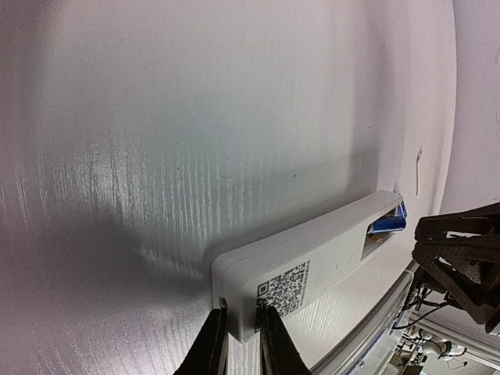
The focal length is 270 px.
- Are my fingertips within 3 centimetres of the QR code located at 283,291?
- yes
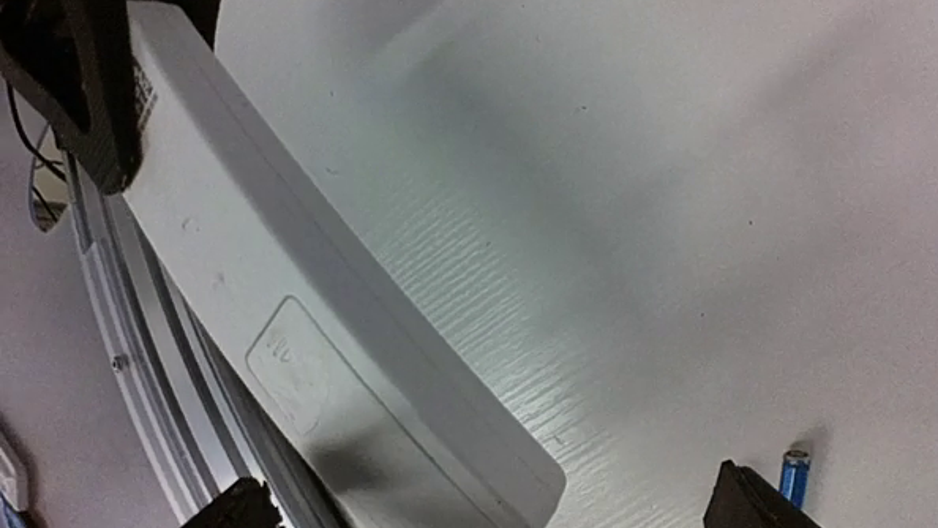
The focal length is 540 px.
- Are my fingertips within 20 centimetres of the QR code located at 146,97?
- yes
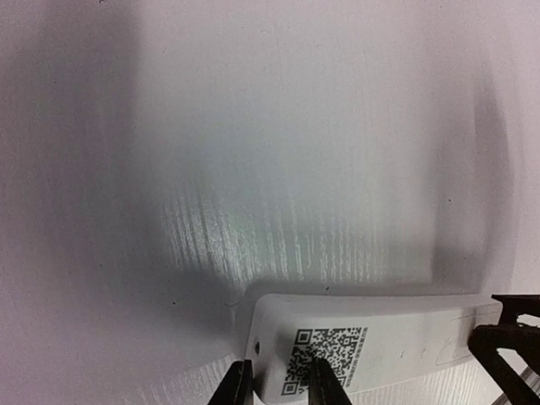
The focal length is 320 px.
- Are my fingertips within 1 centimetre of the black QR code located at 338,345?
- no
